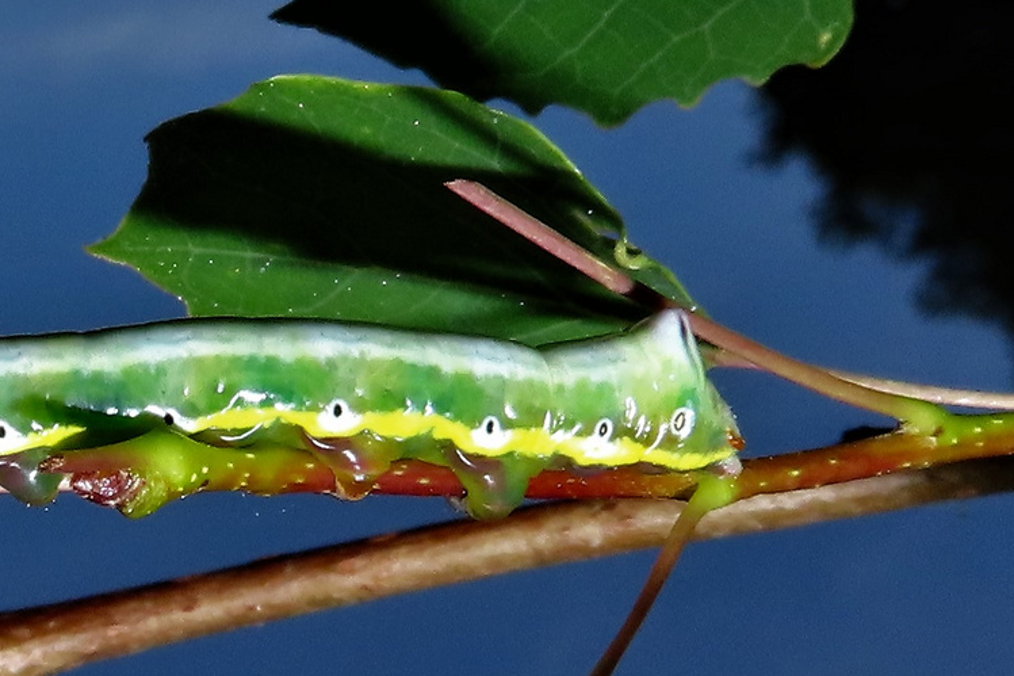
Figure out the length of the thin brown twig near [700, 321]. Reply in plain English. My estimate is 14 mm.
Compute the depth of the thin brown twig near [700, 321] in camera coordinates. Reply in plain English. The depth is 71 mm.
